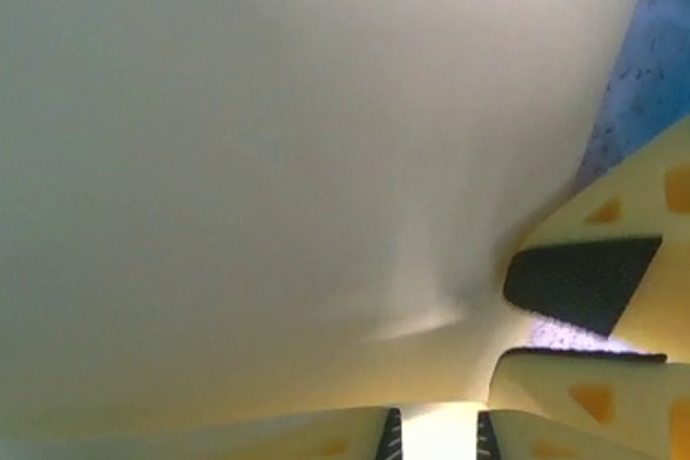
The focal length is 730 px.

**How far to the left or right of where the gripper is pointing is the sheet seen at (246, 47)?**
Relative to the jaws, the side-to-side position of the sheet seen at (246, 47) is 1.9 cm to the left.

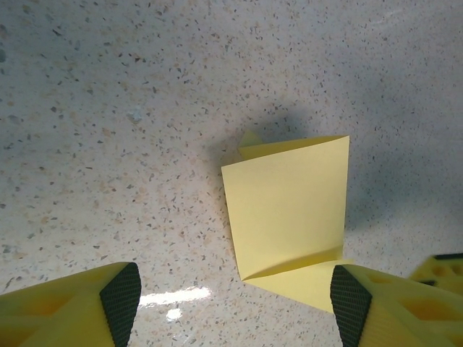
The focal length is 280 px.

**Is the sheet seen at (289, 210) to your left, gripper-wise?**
No.

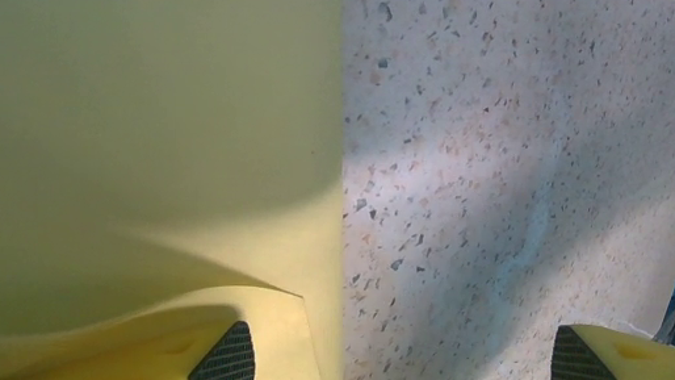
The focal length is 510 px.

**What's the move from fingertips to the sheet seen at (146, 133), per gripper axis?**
For the jaws to reach the sheet seen at (146, 133), they need to travel 3.7 cm to the left, 4.3 cm up and 0.2 cm back.

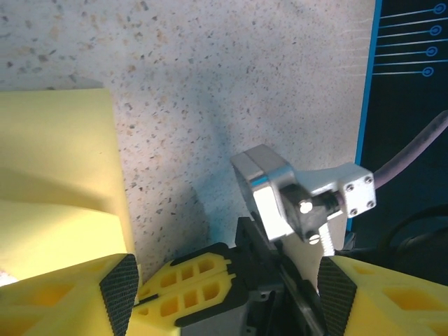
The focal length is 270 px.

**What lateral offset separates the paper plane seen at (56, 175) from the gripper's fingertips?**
Relative to the jaws, the side-to-side position of the paper plane seen at (56, 175) is 7.6 cm to the left.

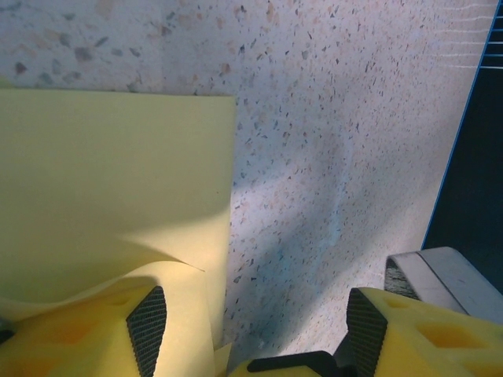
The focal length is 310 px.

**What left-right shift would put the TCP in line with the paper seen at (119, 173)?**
Measured left/right from the fingertips, the paper seen at (119, 173) sits 3.4 cm to the left.

